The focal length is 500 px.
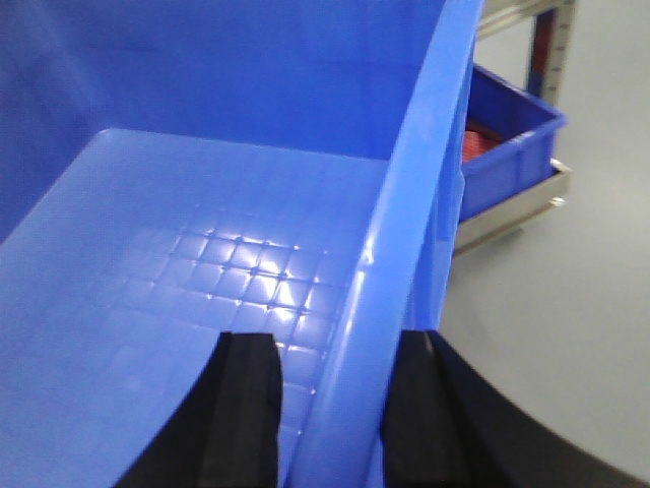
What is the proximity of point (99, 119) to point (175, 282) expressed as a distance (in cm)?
16.2

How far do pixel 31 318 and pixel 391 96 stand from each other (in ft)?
0.879

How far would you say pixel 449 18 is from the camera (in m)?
0.177

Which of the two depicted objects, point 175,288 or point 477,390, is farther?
point 175,288

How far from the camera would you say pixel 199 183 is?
37.0 centimetres

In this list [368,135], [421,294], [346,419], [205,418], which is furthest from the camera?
[368,135]

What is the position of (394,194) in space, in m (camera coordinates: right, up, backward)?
(0.016, 0.007, -0.116)

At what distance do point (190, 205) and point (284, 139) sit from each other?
82mm

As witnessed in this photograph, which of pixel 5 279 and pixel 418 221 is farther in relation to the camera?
pixel 5 279

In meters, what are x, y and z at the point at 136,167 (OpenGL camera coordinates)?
(-0.143, 0.045, -0.383)

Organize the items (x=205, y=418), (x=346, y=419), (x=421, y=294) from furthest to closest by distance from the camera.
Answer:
(x=421, y=294), (x=346, y=419), (x=205, y=418)

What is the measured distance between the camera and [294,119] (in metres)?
0.342

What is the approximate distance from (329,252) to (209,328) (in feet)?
0.288

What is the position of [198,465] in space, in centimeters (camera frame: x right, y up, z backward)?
(-1.8, -3.5, -7.4)

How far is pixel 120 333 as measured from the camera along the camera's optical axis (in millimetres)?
303

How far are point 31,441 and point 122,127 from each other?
0.232m

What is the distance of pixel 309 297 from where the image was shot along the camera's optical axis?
30.6 cm

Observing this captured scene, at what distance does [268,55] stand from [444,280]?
0.610 ft

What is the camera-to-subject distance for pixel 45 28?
0.345 m

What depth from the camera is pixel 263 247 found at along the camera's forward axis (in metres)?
0.332

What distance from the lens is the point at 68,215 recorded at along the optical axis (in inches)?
14.72

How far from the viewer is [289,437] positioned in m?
0.340

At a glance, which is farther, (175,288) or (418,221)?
(175,288)
